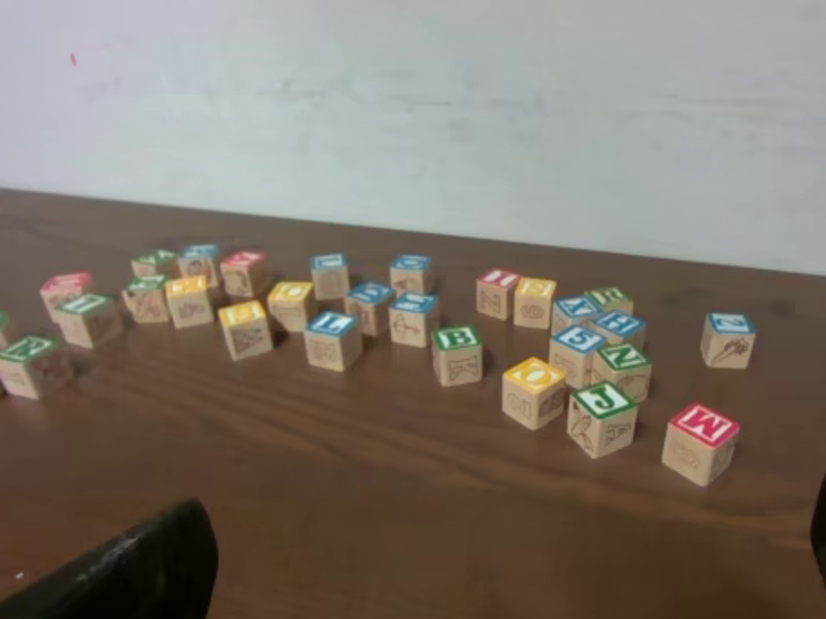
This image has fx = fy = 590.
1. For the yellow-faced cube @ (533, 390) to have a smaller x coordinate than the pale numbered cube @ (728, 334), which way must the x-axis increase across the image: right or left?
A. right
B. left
A
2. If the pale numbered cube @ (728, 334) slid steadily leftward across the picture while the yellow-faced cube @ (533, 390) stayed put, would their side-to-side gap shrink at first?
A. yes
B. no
A
